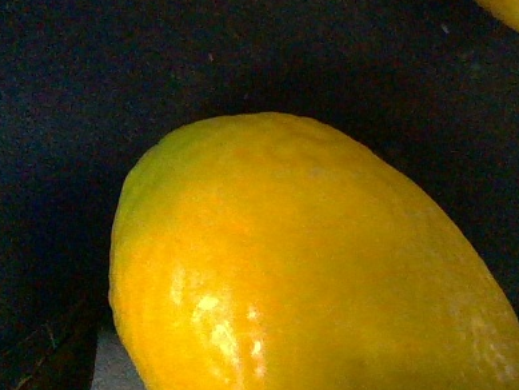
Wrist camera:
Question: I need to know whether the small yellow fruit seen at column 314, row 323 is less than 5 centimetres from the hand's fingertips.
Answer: Yes.

